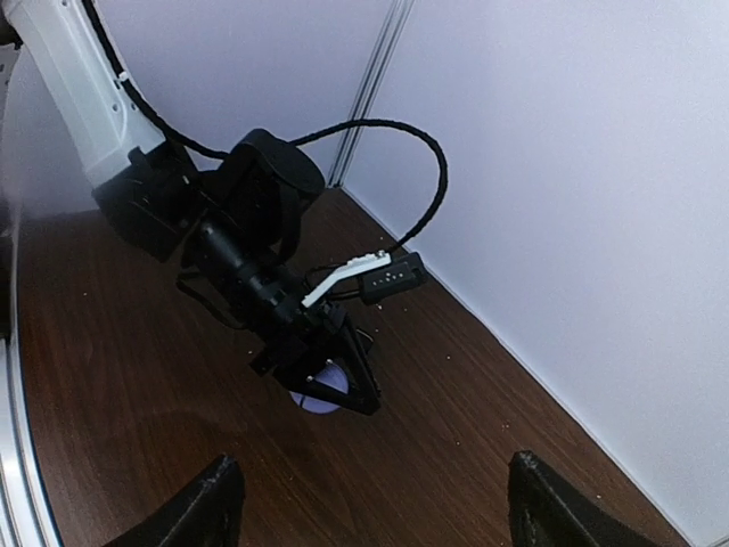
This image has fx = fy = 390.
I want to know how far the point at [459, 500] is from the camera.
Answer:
roughly 400 mm
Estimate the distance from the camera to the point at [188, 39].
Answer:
roughly 520 mm
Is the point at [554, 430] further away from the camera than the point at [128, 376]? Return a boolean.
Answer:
true
